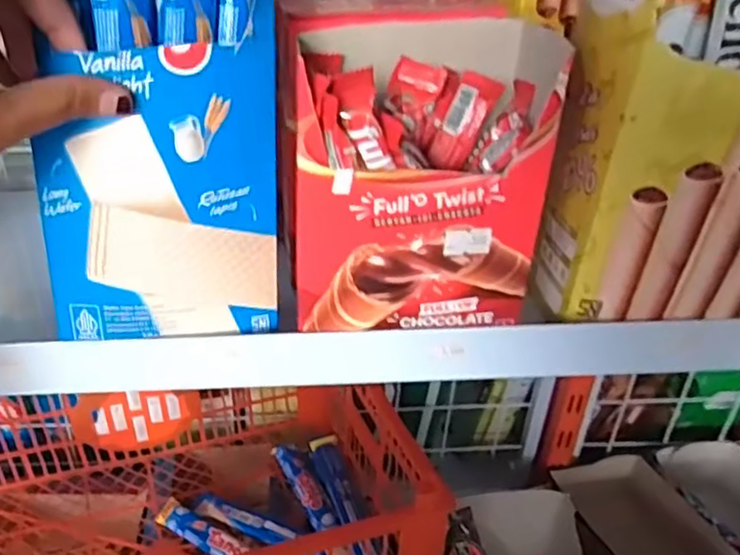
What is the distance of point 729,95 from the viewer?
292 mm

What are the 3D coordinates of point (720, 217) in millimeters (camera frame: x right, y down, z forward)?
(152, -24, 317)

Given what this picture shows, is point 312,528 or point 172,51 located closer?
point 172,51

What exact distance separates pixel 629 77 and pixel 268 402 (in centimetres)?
47.9

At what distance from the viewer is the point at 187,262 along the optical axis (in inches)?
11.79

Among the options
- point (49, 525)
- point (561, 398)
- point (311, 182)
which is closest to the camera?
point (311, 182)

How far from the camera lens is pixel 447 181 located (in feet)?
0.970

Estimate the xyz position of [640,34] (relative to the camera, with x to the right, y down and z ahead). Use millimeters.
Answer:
(108, -97, 300)

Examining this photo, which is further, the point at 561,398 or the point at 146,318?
the point at 561,398

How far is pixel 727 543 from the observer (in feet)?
2.205

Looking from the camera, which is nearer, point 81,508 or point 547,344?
point 547,344

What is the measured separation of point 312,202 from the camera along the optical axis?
295 mm

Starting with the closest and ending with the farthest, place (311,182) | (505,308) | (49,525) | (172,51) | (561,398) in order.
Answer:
1. (172,51)
2. (311,182)
3. (505,308)
4. (49,525)
5. (561,398)

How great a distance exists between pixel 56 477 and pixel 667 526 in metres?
0.655

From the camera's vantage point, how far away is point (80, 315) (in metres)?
0.298

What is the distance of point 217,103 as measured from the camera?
10.89 inches

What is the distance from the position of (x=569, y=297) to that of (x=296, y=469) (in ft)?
1.161

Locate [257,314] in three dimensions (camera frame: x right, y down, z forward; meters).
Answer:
(-0.058, 0.019, 0.324)

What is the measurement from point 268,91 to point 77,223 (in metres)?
0.102

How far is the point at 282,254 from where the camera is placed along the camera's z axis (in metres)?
0.319

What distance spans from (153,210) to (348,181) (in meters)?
0.087

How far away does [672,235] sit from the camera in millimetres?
324
